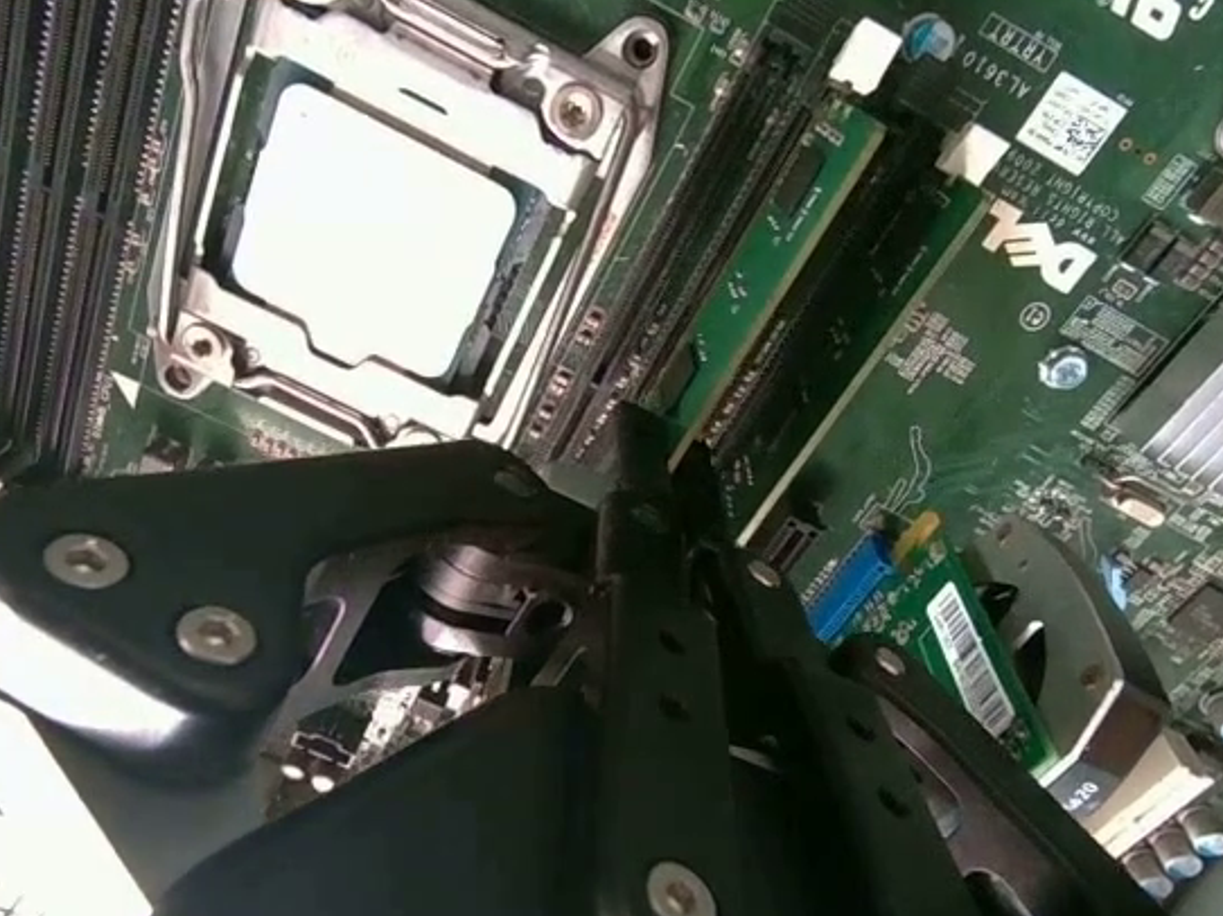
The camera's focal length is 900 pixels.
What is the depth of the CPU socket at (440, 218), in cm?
16.0
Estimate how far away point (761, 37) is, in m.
0.140
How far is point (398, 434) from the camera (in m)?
0.177
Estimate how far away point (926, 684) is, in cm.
12.1
